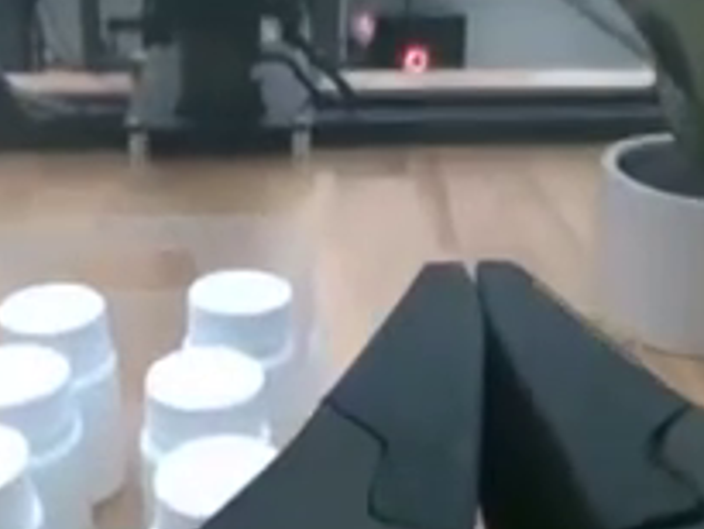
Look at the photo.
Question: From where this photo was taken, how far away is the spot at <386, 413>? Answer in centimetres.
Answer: approx. 7.6 centimeters

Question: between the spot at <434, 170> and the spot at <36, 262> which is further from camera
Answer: the spot at <434, 170>

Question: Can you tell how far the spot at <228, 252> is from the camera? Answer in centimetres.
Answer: approx. 59.0 centimeters

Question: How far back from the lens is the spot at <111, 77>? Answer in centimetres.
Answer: approx. 79.0 centimeters

